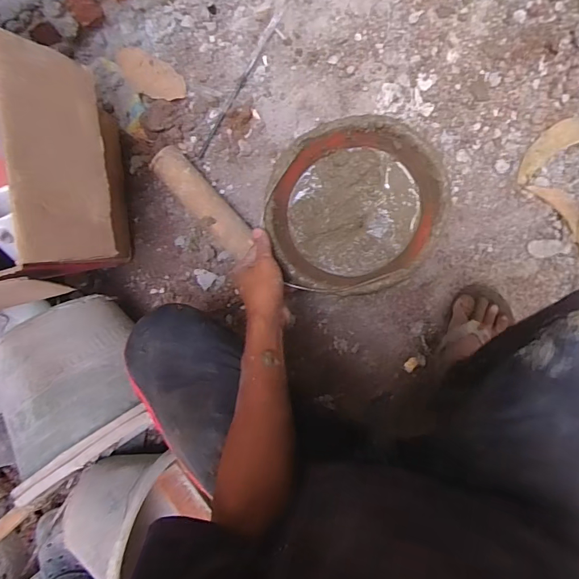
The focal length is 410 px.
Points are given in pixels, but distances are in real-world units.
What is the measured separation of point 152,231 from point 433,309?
518 millimetres

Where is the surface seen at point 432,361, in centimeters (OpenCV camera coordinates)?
(24.2, 12.2, 70.3)

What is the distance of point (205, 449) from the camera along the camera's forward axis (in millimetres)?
482

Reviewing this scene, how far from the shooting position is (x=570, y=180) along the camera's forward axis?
0.65m

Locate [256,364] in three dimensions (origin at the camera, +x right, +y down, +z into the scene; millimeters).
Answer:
(-38, 86, 471)

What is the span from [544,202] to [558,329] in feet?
1.48

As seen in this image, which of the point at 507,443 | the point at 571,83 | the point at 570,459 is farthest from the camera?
the point at 571,83

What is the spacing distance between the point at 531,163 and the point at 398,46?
0.29 metres

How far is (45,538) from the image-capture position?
0.77 metres

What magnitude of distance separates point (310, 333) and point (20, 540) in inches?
28.58

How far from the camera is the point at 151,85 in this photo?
741mm

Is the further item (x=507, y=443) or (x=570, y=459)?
(x=507, y=443)

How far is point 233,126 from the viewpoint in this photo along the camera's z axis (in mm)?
733

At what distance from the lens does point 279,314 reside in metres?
0.52

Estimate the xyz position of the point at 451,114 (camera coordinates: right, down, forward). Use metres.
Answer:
(0.265, -0.286, 0.678)

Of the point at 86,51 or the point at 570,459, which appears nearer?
the point at 570,459

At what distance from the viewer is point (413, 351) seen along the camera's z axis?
0.71 m

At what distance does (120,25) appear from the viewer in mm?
741

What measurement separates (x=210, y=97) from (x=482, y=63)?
0.46 m

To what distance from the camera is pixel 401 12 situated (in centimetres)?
67.6

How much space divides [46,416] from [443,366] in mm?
595

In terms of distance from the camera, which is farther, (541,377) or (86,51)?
(86,51)

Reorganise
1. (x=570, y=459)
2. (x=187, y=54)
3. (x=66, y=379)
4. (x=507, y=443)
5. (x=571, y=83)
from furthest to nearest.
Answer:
(x=187, y=54) → (x=571, y=83) → (x=66, y=379) → (x=507, y=443) → (x=570, y=459)
